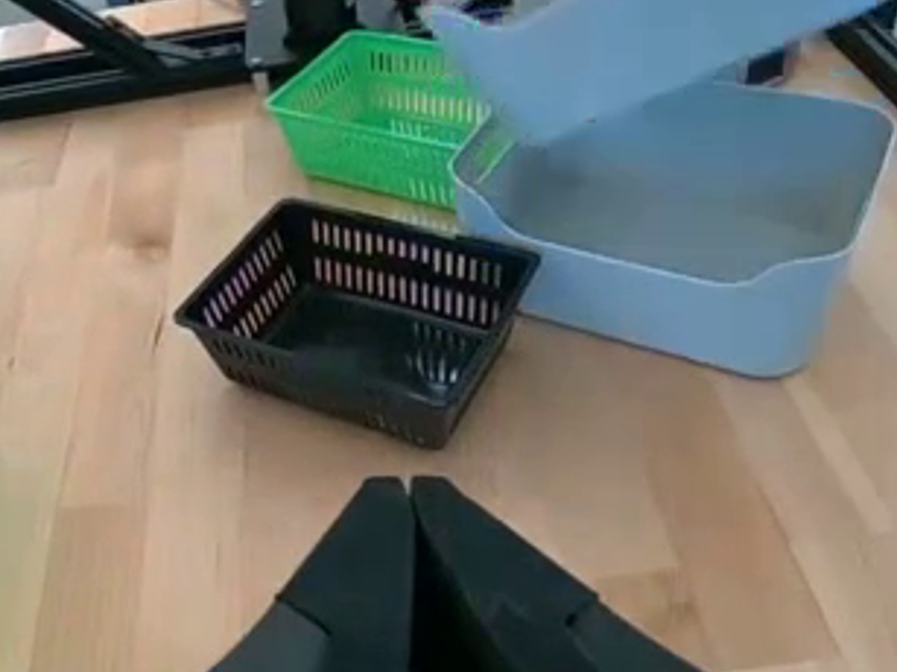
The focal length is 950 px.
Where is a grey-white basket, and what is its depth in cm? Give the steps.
Position in the image: (688, 211)
Edges: (467, 146), (850, 252)
Apparent size = sqrt((850 - 467)**2 + (252 - 146)**2) = 397 px
True size ~ 21.4 cm
Depth = focal length * true size / apparent size = 950 * 21.4 / 397 = 51.2 cm
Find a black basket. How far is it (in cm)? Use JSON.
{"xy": [352, 314], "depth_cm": 54.0}
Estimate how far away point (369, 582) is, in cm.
7.6
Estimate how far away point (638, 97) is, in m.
0.418
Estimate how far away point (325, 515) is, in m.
0.439
